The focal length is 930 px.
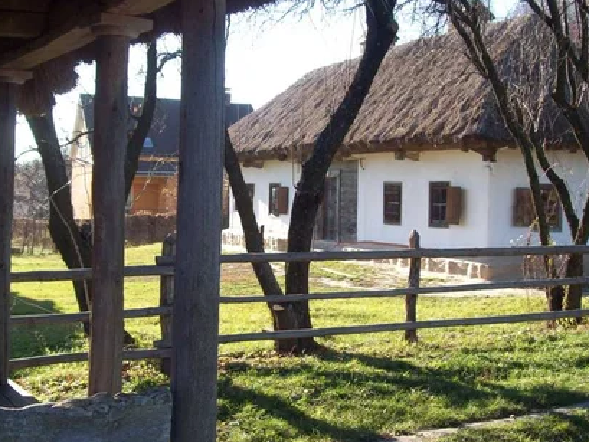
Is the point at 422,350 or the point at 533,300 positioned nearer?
the point at 422,350

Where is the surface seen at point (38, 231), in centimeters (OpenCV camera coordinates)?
(-816, 32, 2945)

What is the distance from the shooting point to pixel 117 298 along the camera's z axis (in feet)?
14.1

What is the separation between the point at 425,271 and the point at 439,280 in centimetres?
160

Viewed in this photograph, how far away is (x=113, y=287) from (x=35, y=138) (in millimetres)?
6196

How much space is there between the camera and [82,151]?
34.1m

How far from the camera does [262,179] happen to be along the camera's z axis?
94.4 feet

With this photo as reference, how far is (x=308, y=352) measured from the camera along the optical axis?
9.42 meters

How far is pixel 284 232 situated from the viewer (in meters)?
26.6

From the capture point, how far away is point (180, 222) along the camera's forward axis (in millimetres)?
3611

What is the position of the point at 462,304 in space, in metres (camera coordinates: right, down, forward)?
(2.77, 1.38, 15.29)

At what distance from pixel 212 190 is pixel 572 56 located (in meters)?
8.92

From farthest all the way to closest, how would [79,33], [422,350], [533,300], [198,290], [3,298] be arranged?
1. [533,300]
2. [422,350]
3. [3,298]
4. [79,33]
5. [198,290]

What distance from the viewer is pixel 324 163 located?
9.66 m

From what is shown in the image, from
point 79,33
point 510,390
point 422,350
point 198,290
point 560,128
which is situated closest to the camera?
point 198,290

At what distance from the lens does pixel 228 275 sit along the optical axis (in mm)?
19865

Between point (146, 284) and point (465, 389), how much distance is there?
1302cm

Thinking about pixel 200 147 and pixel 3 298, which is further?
pixel 3 298

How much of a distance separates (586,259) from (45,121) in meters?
13.2

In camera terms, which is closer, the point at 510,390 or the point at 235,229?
the point at 510,390

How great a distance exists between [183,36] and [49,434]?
1.58 meters

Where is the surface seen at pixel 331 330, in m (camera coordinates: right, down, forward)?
(0.36, 1.07, 9.04)

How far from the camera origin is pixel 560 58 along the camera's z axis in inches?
458
